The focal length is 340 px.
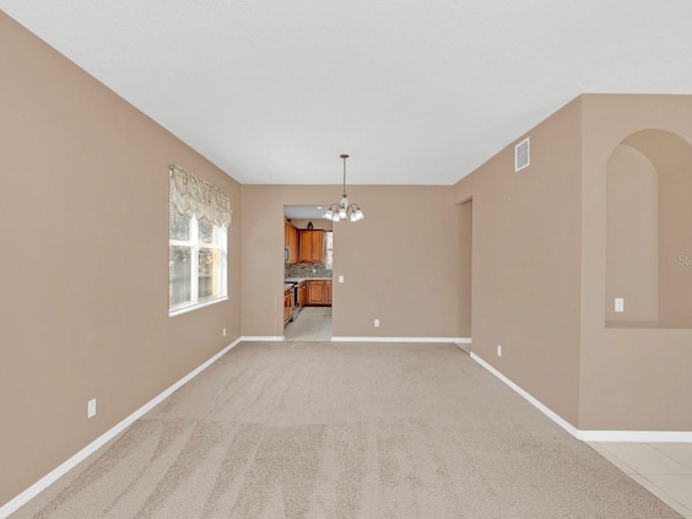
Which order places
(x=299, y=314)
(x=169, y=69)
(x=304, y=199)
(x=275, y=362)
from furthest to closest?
(x=299, y=314), (x=304, y=199), (x=275, y=362), (x=169, y=69)

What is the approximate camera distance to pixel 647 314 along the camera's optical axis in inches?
114

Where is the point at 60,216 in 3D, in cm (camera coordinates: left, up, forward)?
(178, 27, 209)

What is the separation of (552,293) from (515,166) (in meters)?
1.43

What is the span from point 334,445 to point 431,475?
71 centimetres

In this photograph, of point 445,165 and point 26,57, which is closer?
point 26,57

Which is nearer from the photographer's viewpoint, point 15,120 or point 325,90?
point 15,120

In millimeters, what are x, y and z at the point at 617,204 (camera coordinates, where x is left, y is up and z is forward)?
(-2343, 476, 2927)

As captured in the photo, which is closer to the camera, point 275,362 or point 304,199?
point 275,362

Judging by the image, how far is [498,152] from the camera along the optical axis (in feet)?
13.1

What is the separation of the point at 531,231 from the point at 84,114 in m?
3.78

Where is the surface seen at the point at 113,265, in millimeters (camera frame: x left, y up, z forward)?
(1802, -48, 2595)

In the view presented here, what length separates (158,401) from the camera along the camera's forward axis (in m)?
3.19

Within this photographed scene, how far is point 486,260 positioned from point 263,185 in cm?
367

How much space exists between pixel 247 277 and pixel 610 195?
486 centimetres

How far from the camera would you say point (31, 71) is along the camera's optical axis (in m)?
1.89

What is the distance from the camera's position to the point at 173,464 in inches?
87.7

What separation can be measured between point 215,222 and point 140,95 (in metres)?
1.96

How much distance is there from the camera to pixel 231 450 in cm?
240

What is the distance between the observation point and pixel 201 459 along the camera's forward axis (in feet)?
7.49

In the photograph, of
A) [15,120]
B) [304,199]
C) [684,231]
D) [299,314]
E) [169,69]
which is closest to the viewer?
[15,120]

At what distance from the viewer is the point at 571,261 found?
2694 millimetres

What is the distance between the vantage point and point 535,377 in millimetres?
3188
